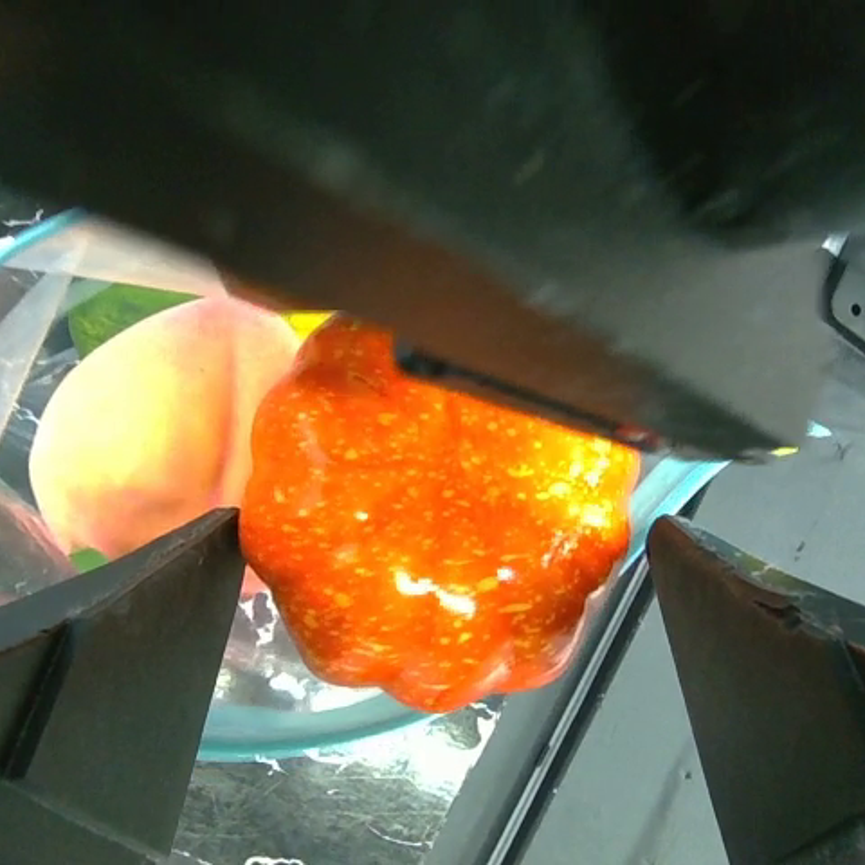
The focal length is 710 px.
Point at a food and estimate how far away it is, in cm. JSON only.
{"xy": [431, 532], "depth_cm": 11.1}
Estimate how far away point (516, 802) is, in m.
0.31
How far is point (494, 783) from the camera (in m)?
0.31
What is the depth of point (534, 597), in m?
0.11
